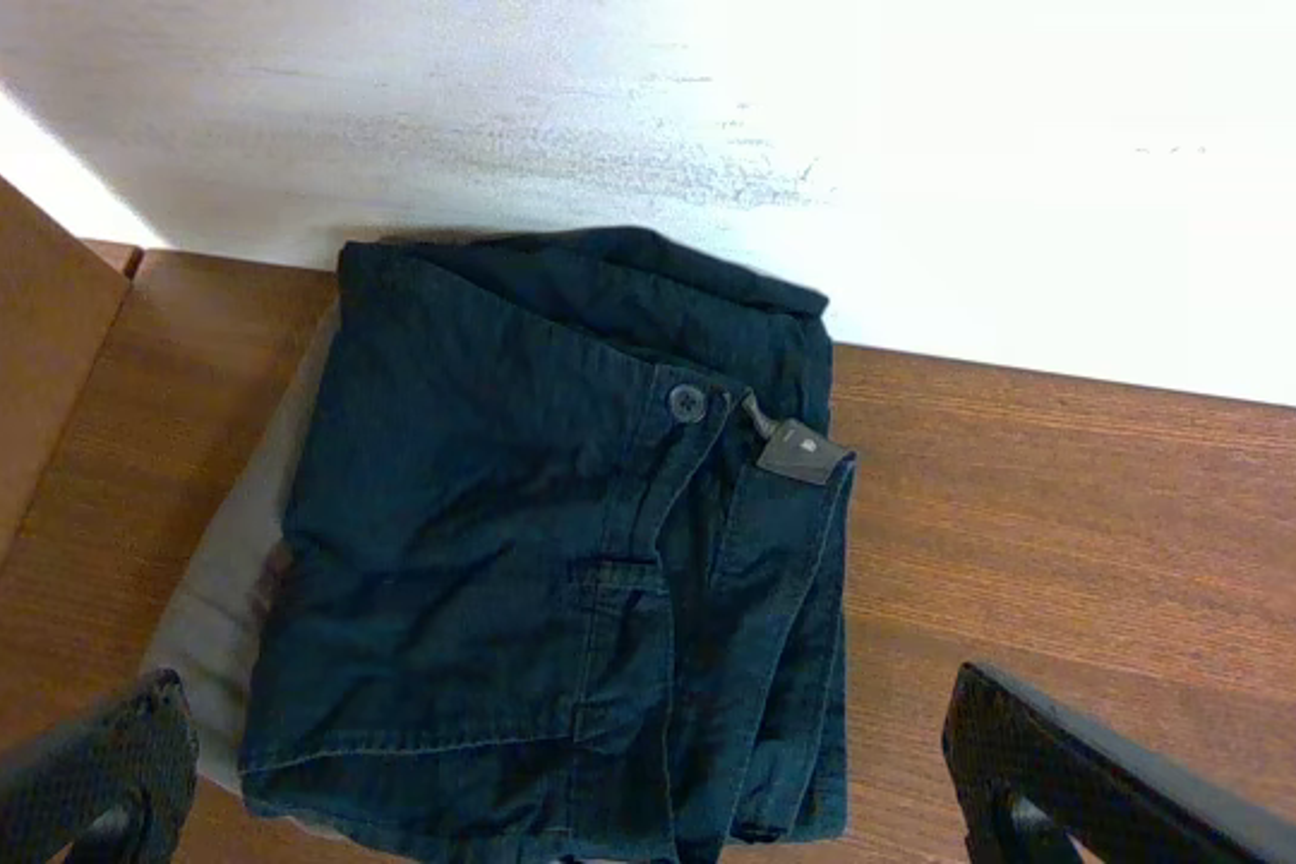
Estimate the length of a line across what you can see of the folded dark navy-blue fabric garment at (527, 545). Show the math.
True span ≈ 25.1 cm
Edge pixels: (285, 542), (846, 550)
Apparent span = sqrt((846 - 285)^2 + (550 - 542)^2) = 561 px
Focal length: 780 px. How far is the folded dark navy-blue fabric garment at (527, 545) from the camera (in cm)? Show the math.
Distance = focal length * true span / apparent span = 780 * 25.1 / 561 = 34.9 cm
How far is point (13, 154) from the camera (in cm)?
45.1
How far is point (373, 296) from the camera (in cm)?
37.7
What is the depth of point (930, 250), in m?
0.350
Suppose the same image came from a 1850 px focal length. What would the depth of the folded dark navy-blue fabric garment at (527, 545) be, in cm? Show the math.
Distance = focal length * true span / apparent span = 1850 * 25.1 / 561 = 82.8 cm
